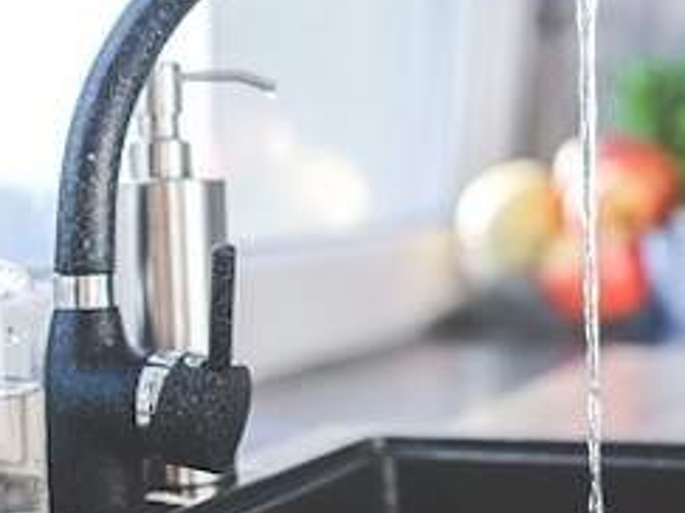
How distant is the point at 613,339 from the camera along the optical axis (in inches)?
82.2

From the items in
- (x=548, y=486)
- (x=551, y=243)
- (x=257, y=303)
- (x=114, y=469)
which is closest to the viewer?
(x=114, y=469)

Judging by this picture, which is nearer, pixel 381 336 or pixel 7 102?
pixel 7 102

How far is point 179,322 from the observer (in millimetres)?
1157

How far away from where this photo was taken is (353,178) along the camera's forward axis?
6.81 feet

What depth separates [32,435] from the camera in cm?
93

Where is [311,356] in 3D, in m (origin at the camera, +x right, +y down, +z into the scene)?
(-0.03, 0.09, 1.89)

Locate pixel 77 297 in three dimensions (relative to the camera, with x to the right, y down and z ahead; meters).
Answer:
(-0.13, 0.02, 1.02)

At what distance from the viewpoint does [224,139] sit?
5.75ft

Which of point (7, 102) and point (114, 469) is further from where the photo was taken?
point (7, 102)

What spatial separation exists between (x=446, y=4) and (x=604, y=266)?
0.38 metres

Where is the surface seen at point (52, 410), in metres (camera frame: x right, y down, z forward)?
(-0.15, 0.08, 1.03)

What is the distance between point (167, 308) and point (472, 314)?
117 cm

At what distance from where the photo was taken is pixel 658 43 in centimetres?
230

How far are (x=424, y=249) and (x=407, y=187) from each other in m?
0.09

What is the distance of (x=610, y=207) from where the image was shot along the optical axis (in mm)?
2120

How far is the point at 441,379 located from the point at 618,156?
47 centimetres

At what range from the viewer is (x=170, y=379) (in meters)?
1.00

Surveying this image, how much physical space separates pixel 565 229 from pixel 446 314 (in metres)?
0.19

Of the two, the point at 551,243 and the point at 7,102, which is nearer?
the point at 7,102

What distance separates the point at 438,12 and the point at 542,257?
1.05 ft

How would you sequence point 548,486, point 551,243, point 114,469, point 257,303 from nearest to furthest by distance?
1. point 114,469
2. point 548,486
3. point 257,303
4. point 551,243

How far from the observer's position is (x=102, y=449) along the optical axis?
101cm
